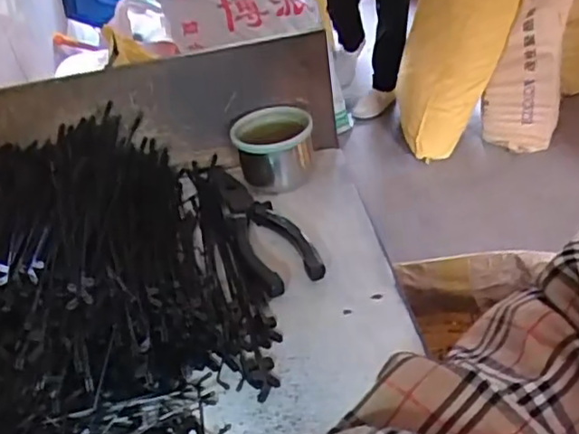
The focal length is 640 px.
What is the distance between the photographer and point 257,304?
44.1 centimetres

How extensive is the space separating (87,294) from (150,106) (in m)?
0.23

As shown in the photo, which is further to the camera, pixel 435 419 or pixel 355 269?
pixel 355 269

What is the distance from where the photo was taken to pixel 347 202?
543 millimetres

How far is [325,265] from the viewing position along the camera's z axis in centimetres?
47.3

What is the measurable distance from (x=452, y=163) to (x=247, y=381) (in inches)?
69.99

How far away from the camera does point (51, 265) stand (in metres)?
0.42

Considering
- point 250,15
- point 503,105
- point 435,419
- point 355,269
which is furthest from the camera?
point 250,15

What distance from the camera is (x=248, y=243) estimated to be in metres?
0.50

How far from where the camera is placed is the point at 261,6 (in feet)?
7.15

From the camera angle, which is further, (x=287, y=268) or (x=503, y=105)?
(x=503, y=105)

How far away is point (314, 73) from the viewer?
57.8 centimetres

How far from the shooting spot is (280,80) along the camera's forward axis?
0.57 m

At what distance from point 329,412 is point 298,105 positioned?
0.31 m

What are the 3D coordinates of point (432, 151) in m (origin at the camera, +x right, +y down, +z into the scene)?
(0.462, -0.211, 2.063)

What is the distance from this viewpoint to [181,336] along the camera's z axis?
0.39 meters

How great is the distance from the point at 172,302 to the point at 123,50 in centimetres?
101.6

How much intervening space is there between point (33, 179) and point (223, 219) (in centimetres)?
15.2

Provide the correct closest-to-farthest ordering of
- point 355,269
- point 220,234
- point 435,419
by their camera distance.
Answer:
point 435,419
point 355,269
point 220,234

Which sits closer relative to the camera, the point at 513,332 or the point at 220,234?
the point at 513,332

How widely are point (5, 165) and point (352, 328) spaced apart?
31.6 centimetres

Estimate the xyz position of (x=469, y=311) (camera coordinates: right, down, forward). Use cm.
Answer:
(26.1, 13.7, 92.2)

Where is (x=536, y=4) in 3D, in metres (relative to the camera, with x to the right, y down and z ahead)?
(0.663, -0.572, 1.736)
